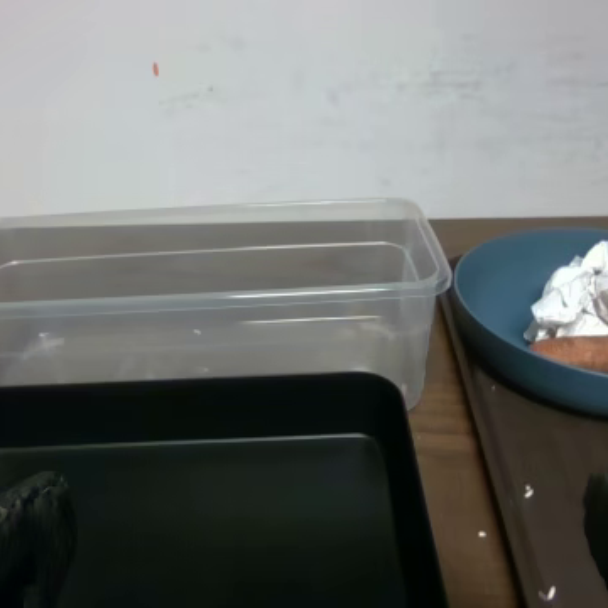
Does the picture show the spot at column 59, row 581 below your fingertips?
yes

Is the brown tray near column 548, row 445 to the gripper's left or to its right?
right

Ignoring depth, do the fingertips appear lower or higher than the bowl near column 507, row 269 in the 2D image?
lower

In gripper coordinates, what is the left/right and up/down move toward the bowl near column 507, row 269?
5.9 inches right / 3.9 inches down

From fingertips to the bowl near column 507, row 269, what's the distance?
roughly 15.4 inches

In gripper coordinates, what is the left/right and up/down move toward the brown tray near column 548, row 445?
5.2 inches right / 5.7 inches down

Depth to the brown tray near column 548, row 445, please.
roughly 12.7 inches

